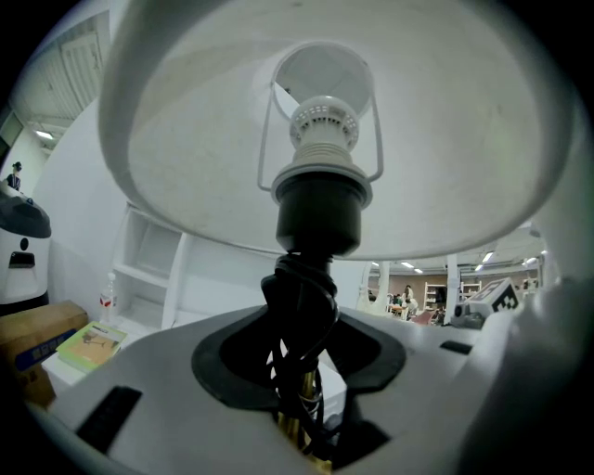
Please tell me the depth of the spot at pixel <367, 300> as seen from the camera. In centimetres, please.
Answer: 141.0cm
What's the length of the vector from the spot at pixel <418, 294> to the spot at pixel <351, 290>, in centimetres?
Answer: 634.6cm
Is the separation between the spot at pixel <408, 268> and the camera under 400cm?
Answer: Nope
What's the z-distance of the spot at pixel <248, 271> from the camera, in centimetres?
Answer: 83.6cm
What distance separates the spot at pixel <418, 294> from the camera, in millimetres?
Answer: 4884mm
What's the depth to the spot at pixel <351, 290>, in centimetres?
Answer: 134.0cm
